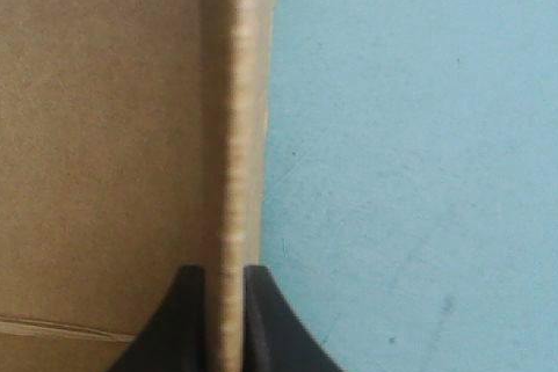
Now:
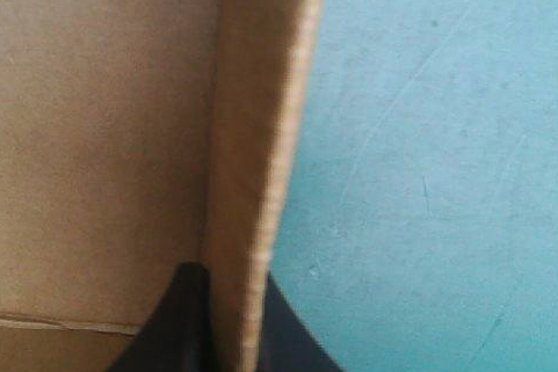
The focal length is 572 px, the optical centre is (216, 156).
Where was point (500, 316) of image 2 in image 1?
[324, 335]
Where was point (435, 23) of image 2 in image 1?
[294, 154]
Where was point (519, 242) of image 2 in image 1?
[336, 287]
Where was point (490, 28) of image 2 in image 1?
[323, 161]
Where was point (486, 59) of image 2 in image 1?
[320, 177]
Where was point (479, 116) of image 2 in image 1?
[316, 207]
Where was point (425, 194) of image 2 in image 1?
[283, 247]
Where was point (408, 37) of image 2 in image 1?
[279, 159]
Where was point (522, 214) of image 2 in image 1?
[339, 269]
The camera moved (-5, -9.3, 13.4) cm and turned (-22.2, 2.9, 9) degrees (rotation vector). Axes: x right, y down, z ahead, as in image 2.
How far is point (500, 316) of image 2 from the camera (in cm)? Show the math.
Same point in image 1: (324, 335)
Lens distortion: small
Without the rotation = (324, 335) rotated by (22.2, -2.9, -9) degrees = (299, 92)
Parallax in y = 92 − 316 = -224 px
Pixels from centre = 92 − 156 = -64 px
Depth = (focal length × move down − pixels from centre × move ahead) / parallax = (572 × (-9.3) − (-64) × 13.4) / (-224) = (-5319.6 − (-857.6)) / (-224) = -4462 / (-224) = 19.9 cm
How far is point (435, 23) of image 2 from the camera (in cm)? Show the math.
Same point in image 1: (294, 154)
Lens distortion: small
Without the rotation = (294, 154) rotated by (22.2, -2.9, -9) degrees = (250, -90)
Parallax in x = 250 − 435 = -185 px
Pixels from centre = 250 − 216 = 34 px
Depth = (focal length × move right − pixels from centre × move ahead) / parallax = (572 × (-5) − 34 × 13.4) / (-185) = (-2860 − 455.6) / (-185) = -3315.6 / (-185) = 17.9 cm
